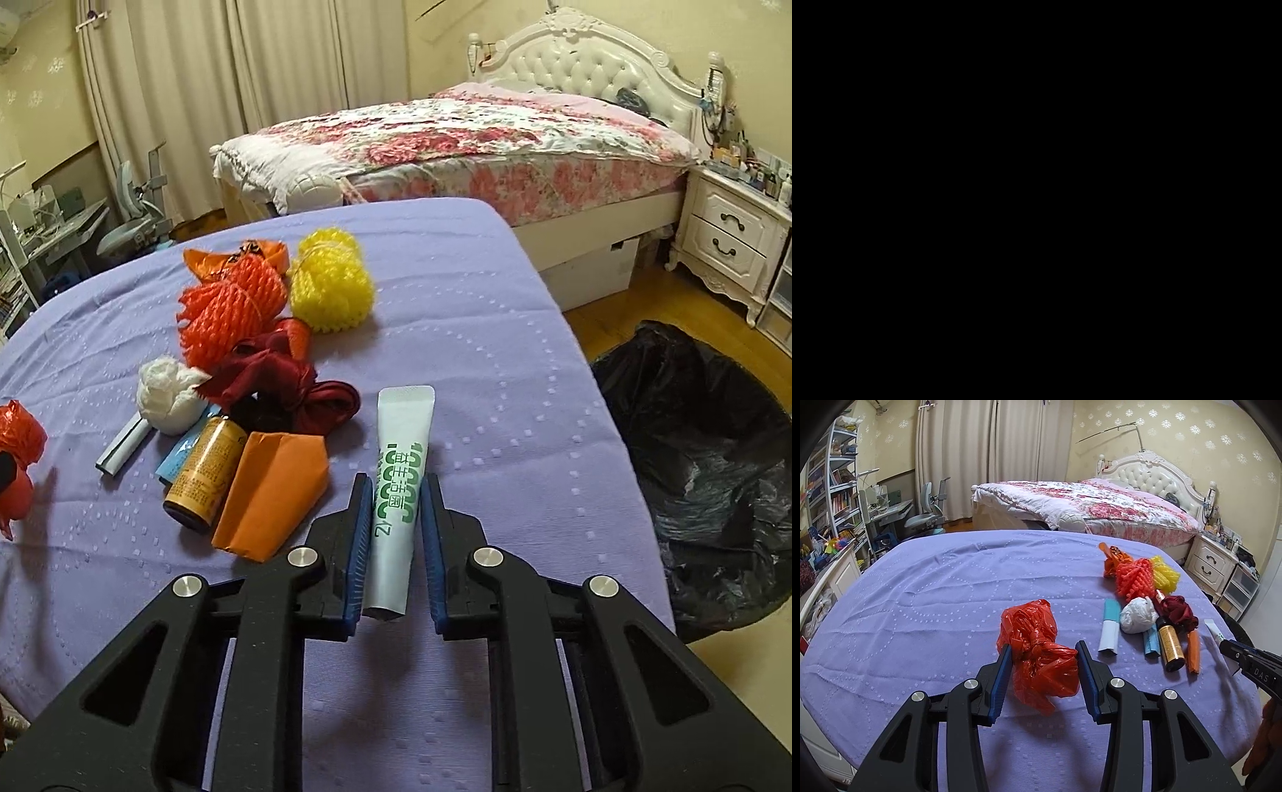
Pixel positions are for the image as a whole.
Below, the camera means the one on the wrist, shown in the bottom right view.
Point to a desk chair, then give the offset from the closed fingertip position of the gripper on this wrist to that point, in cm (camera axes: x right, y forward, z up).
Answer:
(926, 515), offset (-139.3, 157.1, 107.9)

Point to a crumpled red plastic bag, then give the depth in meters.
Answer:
(1038,650), 0.114 meters

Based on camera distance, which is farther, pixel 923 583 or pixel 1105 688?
pixel 923 583

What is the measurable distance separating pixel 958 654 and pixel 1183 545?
1858 millimetres

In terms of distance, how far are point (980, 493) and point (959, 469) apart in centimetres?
111.2

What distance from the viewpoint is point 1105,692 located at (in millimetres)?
71

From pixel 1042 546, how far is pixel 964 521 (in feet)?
8.936

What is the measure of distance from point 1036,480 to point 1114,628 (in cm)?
315.5

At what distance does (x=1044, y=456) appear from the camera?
7.702 feet

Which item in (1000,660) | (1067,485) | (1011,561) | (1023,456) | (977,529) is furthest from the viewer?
(1023,456)

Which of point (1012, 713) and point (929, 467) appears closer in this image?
point (1012, 713)

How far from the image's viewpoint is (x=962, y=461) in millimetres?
1857

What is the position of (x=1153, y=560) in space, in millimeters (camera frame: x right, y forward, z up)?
(180, 258, 69)

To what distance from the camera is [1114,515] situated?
72.6 cm

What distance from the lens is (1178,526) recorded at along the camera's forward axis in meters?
1.029

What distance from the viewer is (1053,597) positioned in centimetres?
24.3

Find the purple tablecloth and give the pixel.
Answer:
(921, 593)

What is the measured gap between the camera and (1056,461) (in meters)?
2.491

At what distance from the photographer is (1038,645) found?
115 millimetres

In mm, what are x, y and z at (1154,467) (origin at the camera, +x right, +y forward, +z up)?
(1430, 1584, 1745)
